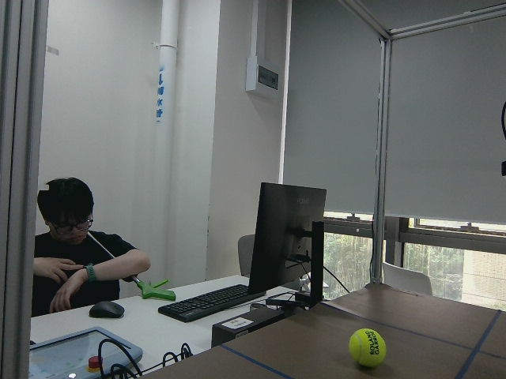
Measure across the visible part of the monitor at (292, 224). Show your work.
Real span ~ 31.9 cm
Opposite edges: (286, 283), (297, 186)
Span in the image = sqrt((297 - 286)**2 + (283 - 186)**2) = 98 px
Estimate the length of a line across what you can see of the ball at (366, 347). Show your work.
Real span ~ 6.8 cm
Opposite edges: (349, 347), (386, 347)
Span in the image = 386 - 349 = 37 px
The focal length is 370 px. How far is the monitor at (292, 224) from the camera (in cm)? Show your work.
Depth = focal length * real span / span in the image = 370 * 31.9 / 98 = 120.4 cm
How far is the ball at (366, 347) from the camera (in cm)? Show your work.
Depth = focal length * real span / span in the image = 370 * 6.8 / 37 = 68.0 cm
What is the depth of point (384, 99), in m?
1.358
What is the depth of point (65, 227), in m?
1.438
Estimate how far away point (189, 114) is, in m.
2.598
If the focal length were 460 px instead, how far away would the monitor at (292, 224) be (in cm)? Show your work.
Depth = focal length * real span / span in the image = 460 * 31.9 / 98 = 149.7 cm
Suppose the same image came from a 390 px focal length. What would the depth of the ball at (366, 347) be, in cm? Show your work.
Depth = focal length * real span / span in the image = 390 * 6.8 / 37 = 71.7 cm
